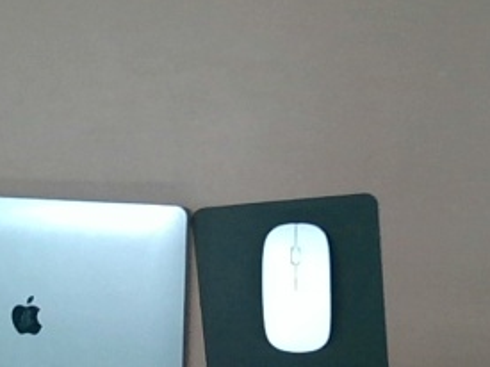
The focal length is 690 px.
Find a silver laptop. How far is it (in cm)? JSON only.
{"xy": [32, 309], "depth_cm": 64.3}
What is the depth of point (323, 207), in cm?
60.0
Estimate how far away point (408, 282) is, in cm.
60.0
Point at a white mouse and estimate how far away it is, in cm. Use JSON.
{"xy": [298, 255], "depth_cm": 59.0}
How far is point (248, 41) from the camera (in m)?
0.593
